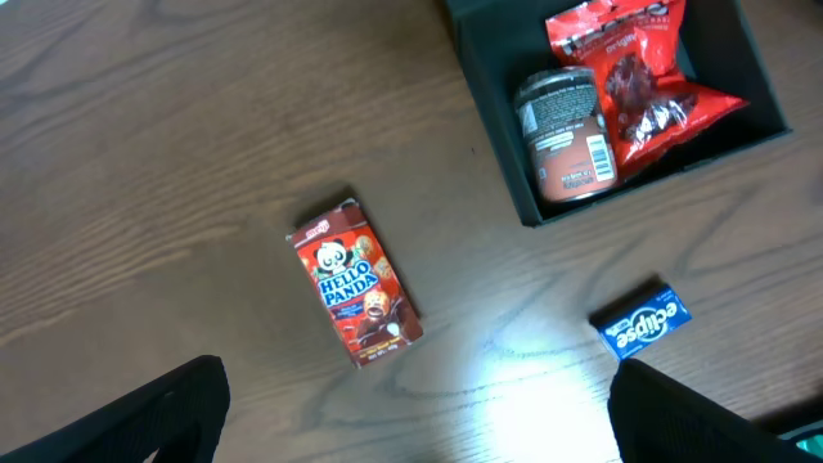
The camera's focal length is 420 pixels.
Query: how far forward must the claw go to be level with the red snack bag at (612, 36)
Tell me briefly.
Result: Around 12.7 in forward.
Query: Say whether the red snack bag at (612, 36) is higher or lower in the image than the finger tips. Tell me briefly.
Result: The red snack bag at (612, 36) is higher in the image.
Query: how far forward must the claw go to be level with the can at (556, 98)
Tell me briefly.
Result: Around 10.9 in forward.
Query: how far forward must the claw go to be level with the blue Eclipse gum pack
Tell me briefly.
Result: Around 9.2 in forward.
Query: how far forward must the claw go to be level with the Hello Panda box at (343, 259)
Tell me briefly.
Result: Around 10.4 in forward.
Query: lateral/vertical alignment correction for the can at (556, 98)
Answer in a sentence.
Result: The move is 4.5 in right and 0.8 in up.
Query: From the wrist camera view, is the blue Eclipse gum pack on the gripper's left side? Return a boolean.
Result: false
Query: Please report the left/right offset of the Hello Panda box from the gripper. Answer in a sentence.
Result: My estimate is 2.5 in left.
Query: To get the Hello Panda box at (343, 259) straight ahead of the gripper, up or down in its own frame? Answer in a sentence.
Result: To aim directly at the Hello Panda box at (343, 259), the end effector must shift, in its own frame, down.
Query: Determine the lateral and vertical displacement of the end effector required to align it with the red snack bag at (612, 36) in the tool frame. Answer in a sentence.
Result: The alignment correction needed for the red snack bag at (612, 36) in the gripper's frame is 6.7 in right and 2.6 in up.
